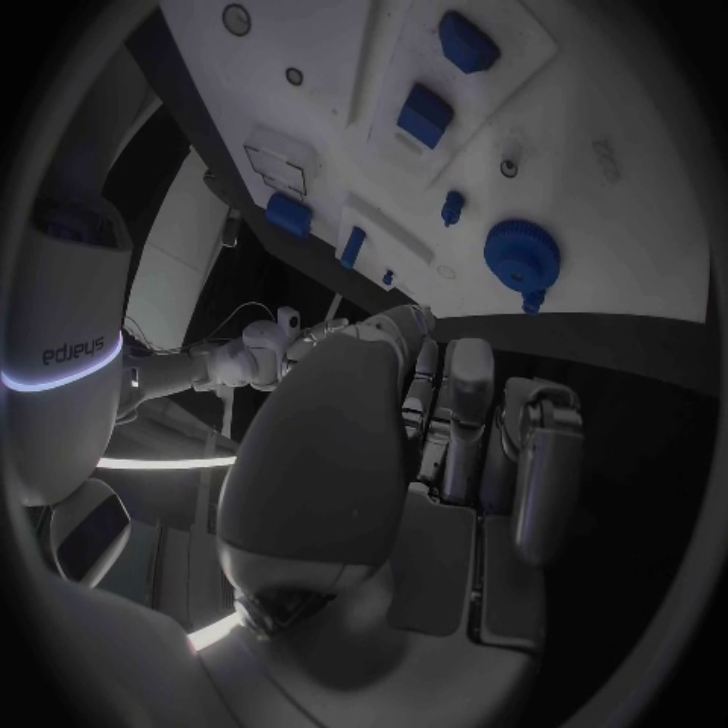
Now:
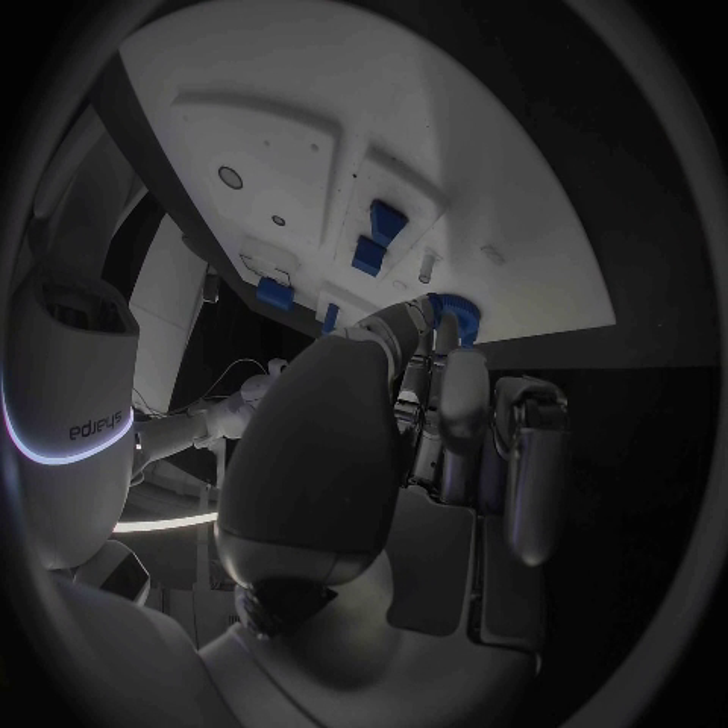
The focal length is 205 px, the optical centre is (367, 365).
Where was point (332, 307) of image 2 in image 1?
[357, 232]
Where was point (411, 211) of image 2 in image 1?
[506, 39]
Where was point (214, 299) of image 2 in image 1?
[233, 243]
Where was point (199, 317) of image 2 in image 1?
[216, 261]
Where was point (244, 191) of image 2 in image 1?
[252, 36]
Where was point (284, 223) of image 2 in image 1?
[301, 80]
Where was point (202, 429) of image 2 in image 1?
[202, 373]
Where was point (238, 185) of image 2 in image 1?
[245, 29]
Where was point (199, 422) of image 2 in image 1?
[200, 364]
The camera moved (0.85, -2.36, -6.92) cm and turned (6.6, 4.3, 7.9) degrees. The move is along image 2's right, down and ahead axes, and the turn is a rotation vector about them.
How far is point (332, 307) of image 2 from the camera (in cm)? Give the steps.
Same point in image 1: (357, 232)
Lens distortion: too large to triangulate
Depth ≈ 28.1 cm
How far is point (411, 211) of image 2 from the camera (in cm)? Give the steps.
Same point in image 1: (506, 39)
Lens distortion: too large to triangulate
Depth ≈ 10.7 cm
